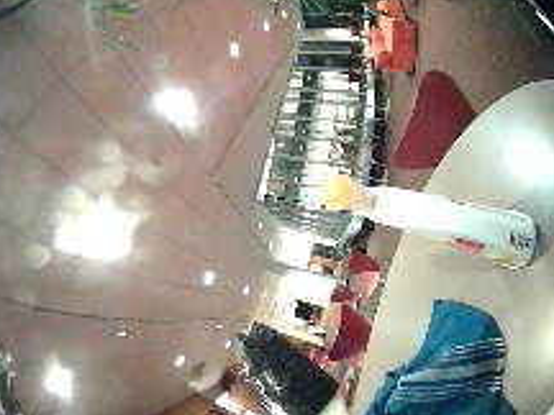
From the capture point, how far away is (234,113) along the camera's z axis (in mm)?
3562

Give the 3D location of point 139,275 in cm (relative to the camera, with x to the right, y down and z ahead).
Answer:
(-179.2, 85.7, 208.7)

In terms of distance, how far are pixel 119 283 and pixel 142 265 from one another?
1.290 feet

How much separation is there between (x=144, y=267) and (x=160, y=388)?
2.602m

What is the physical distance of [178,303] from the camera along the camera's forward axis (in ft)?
9.216

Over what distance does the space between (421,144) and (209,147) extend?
3020 mm

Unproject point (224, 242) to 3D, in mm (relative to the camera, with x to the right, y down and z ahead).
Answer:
(-1094, 712, 3924)

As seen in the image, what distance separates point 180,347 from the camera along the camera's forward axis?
2.873 metres

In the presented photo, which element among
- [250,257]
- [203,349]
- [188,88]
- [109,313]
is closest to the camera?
[109,313]

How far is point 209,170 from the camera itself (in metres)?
3.189

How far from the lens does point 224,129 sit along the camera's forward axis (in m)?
3.361

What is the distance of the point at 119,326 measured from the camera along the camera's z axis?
1737 mm

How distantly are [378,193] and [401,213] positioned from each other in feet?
0.103

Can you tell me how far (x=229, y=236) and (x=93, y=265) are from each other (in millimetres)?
2750

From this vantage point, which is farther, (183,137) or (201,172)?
(201,172)

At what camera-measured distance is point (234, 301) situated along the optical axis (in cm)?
462.3

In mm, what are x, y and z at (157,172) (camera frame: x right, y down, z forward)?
(-1509, -476, 2231)

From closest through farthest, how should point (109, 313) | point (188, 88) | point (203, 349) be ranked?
point (109, 313)
point (188, 88)
point (203, 349)

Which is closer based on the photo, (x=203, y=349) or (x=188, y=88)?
(x=188, y=88)

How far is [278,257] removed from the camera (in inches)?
257.92

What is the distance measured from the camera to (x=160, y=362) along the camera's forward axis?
236.3 centimetres

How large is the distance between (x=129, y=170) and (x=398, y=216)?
247.3 centimetres

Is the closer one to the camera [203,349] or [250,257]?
[203,349]
